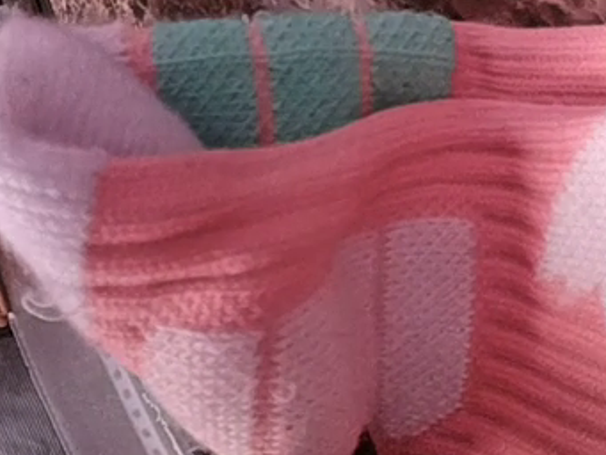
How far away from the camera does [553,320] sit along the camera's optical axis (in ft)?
0.242

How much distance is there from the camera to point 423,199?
0.072 metres

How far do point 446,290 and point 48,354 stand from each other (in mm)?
462

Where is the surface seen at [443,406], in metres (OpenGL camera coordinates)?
(0.020, -0.026, -0.084)

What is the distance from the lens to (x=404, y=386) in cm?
8.1

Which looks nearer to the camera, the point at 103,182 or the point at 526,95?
the point at 103,182

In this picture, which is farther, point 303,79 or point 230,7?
point 230,7

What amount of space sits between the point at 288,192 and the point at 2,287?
0.608 m

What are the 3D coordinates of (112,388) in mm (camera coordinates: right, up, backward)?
(-102, -88, -311)

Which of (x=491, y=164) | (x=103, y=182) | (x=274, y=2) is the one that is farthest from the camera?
(x=274, y=2)

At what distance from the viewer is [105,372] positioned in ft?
1.029

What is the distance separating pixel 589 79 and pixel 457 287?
3.1cm

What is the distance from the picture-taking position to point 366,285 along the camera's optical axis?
0.237 ft

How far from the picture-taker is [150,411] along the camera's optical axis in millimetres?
264

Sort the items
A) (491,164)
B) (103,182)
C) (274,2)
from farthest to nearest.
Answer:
(274,2)
(491,164)
(103,182)

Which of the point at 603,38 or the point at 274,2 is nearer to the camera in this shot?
the point at 603,38

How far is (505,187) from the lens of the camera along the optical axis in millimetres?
72

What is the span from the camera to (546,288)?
0.073 metres

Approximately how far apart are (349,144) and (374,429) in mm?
43

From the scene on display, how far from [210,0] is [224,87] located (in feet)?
0.248

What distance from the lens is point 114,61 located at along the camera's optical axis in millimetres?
59

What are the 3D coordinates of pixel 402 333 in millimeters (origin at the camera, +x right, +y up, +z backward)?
(13, -14, -78)

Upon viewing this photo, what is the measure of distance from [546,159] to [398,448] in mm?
47
